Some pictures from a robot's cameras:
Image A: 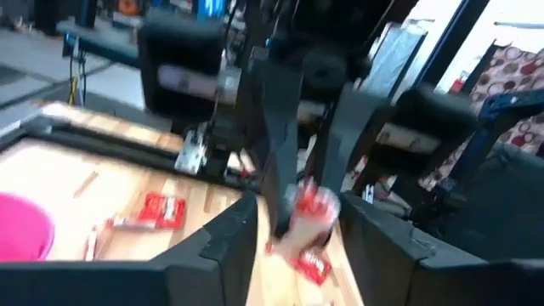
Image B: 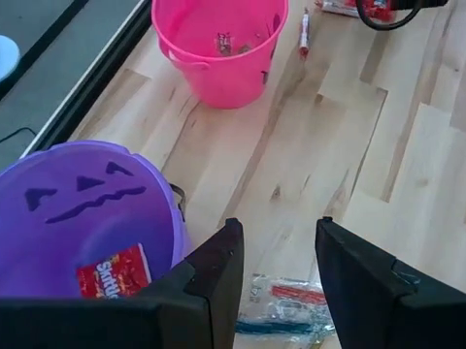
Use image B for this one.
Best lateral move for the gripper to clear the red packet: right.
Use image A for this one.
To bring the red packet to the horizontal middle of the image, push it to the right.
